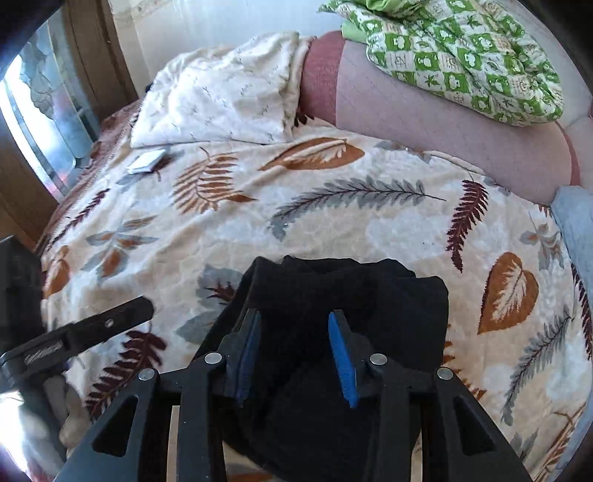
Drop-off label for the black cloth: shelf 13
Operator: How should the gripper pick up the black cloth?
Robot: It should pinch a raised fold of the cloth between its fingers and lift slowly so the cover underneath isn't caught.
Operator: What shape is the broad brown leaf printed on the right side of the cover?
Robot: It is shaped like a heart.
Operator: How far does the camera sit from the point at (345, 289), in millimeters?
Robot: Around 166 millimetres.
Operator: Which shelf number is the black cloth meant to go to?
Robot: It is meant to go to shelf 13.
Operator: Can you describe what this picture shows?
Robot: A robot gripper is over a crumpled black cloth lying on a leaf-patterned cover, with a white patterned pillow and a folded green and white cloth farther back.
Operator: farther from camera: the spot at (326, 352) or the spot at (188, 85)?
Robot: It's the spot at (188, 85).
